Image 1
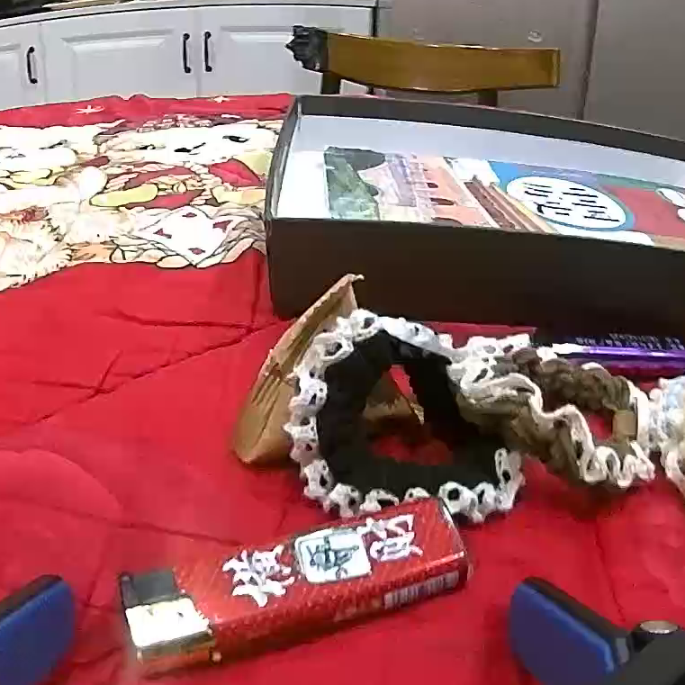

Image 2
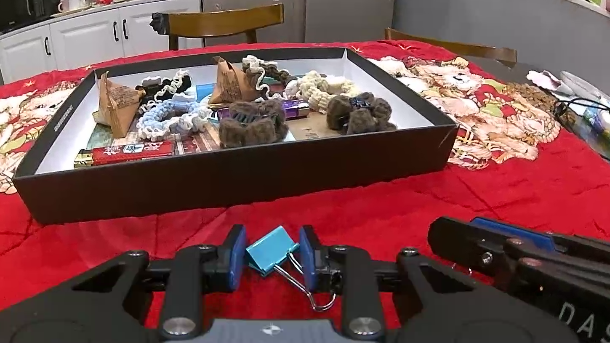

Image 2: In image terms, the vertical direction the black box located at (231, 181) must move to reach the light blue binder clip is down.
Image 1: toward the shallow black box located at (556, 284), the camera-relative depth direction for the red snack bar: farther
